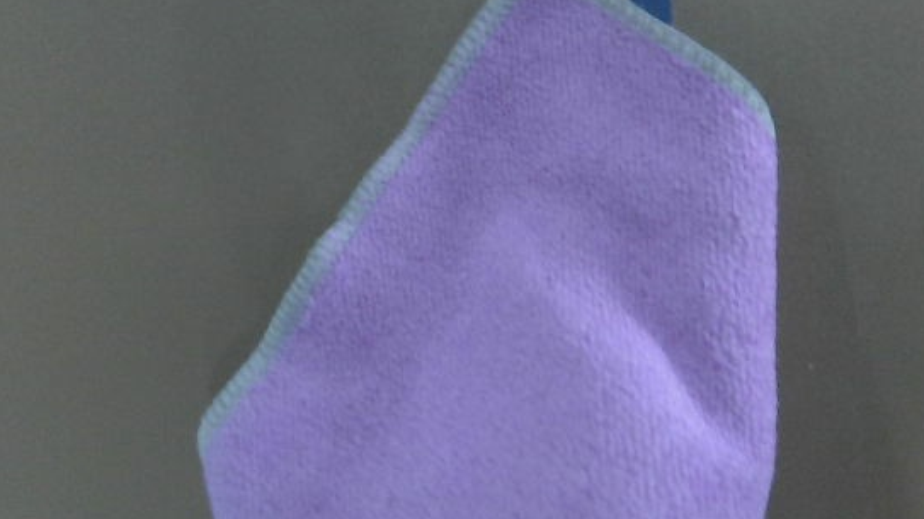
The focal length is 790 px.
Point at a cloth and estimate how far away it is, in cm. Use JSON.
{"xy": [487, 446], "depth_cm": 17.4}
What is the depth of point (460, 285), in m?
0.189
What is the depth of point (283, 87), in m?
0.202
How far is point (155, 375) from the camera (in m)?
0.208
